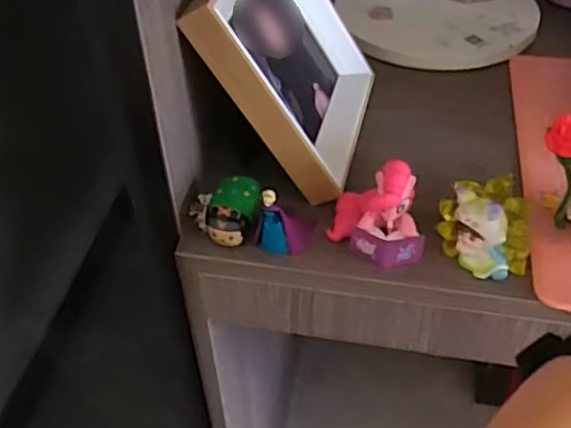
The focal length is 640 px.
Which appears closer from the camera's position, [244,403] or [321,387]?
[244,403]

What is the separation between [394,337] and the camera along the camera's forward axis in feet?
1.64

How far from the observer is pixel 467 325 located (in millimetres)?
469

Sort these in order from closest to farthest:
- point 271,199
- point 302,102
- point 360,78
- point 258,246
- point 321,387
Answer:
point 271,199, point 258,246, point 302,102, point 360,78, point 321,387

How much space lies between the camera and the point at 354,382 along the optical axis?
118.8cm

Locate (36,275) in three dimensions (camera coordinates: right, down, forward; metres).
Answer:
(-0.428, 0.105, 1.091)

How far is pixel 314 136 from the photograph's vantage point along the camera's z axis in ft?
1.73

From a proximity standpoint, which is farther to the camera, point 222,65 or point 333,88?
point 333,88

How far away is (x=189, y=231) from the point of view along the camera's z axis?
487 mm

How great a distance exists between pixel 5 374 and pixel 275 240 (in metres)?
0.81

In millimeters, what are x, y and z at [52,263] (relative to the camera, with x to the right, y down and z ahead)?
(-417, 88, 1137)

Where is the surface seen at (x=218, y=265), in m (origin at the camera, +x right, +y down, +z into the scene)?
(-0.051, 0.039, 0.486)

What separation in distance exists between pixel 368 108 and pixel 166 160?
8.64 inches

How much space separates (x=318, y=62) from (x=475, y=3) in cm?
23.5

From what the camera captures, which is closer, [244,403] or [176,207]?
[176,207]

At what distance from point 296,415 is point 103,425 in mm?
348

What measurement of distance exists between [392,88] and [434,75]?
0.05 metres

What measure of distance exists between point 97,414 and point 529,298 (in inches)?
36.19

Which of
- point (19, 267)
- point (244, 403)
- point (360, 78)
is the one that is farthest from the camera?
point (19, 267)

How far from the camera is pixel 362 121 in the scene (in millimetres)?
570

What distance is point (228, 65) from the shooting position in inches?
17.30

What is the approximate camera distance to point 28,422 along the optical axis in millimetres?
1148

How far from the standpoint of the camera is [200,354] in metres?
0.56
